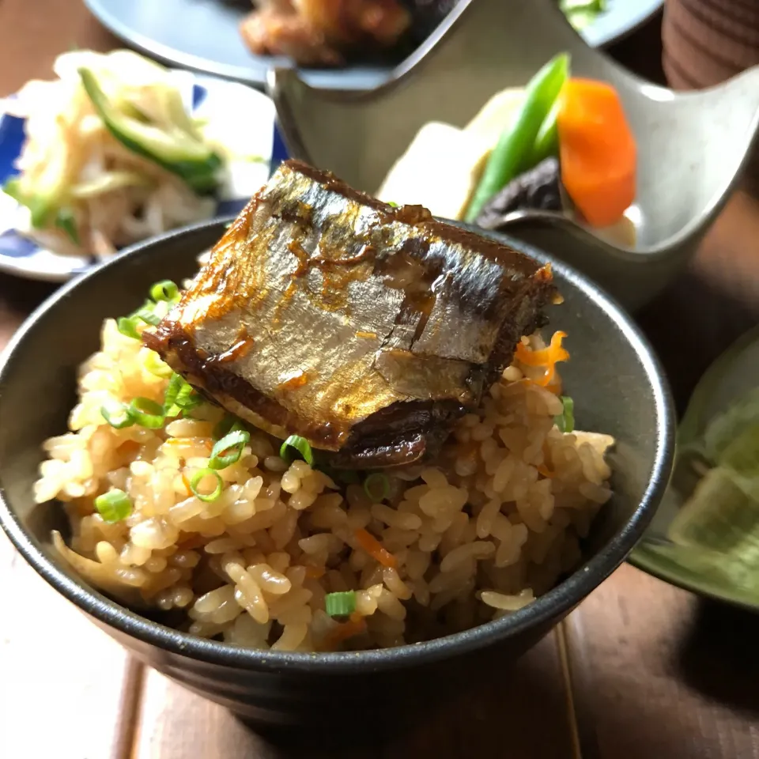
Question: Work out how far the grilled fish fillet piece at pixel (x=352, y=319) is from the camera's viewpoint. Tell me briefly.
Answer: The depth is 20.8 centimeters.

Question: Work out how far the cooked seasoned rice at pixel (x=323, y=521) is from the camera's viewpoint. Tell me briefly.
Answer: The depth is 20.7 centimeters.

Question: Work out how far the cucumber slice at pixel (x=156, y=140) is from the camera's viewpoint. Tell me briefly.
Answer: The depth is 34.4 centimeters.

Question: Work out how far the orange carrot slice at pixel (x=596, y=150) is from the camera's viewpoint. Tell me briefly.
Answer: The depth is 30.4 centimeters.

Question: Work out how far the shredded carrot in rice at pixel (x=545, y=360) is from the camera's viewpoint. Tell me briefly.
Answer: The depth is 22.3 centimeters.

Question: Work out how far point (x=203, y=5) is from the camera's viewpoint. Tell me briefly.
Answer: The depth is 42.1 centimeters.

